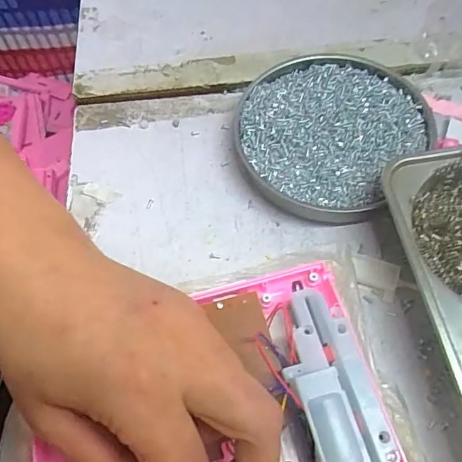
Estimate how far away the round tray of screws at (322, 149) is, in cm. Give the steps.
Edge pixels: (232, 138), (437, 138)
True size ≈ 14.8 cm
Apparent size = 437 - 232 = 205 px
Focal length ≈ 440 px
Depth = focal length · true size / apparent size = 440 · 14.8 / 205 = 31.8 cm
